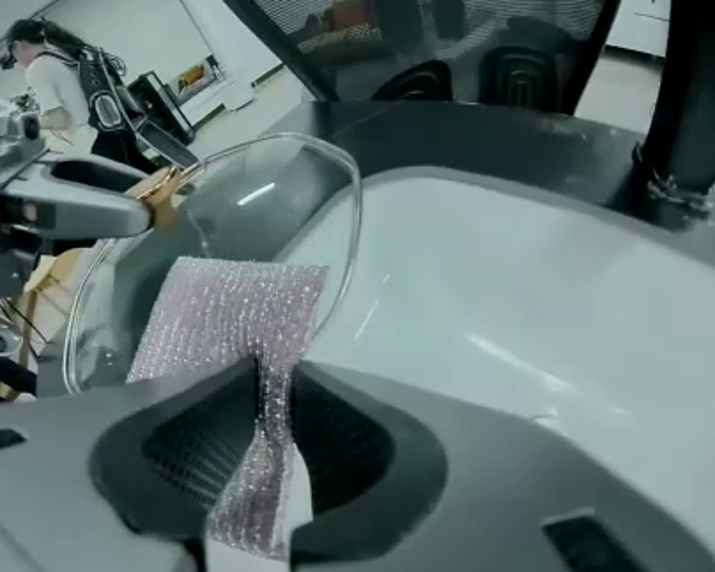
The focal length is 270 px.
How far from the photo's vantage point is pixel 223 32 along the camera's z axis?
239.3 centimetres

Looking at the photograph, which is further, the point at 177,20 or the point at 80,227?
the point at 177,20

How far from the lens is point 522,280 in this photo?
14.1 centimetres

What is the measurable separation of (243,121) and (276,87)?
0.93 m

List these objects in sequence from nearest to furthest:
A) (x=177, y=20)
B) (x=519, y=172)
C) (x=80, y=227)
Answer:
1. (x=80, y=227)
2. (x=519, y=172)
3. (x=177, y=20)

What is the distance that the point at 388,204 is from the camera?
0.18 meters

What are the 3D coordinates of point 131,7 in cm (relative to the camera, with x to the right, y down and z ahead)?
(-261.5, -346.9, 137.4)

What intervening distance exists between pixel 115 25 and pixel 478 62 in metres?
4.27

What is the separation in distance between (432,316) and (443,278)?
0.02 meters

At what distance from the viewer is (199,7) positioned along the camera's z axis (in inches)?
76.31

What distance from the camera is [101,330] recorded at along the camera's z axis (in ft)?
0.58

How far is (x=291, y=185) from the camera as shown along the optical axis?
0.21 m

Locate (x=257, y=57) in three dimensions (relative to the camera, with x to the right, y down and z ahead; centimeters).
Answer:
(-135.9, -352.2, 296.7)

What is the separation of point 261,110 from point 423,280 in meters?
3.23

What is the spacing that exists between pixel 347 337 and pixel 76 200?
179 mm

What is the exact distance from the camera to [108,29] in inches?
52.13

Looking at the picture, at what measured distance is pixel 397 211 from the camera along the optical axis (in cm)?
17.7

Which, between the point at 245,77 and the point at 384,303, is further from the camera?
the point at 245,77

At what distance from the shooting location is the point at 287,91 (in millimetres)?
2633

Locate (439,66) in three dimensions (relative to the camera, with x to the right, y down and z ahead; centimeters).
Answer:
(13.4, -29.0, 30.0)

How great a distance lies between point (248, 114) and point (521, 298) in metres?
3.39

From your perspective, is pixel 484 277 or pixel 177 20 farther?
pixel 177 20

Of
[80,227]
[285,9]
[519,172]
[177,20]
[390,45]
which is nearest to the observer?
[80,227]
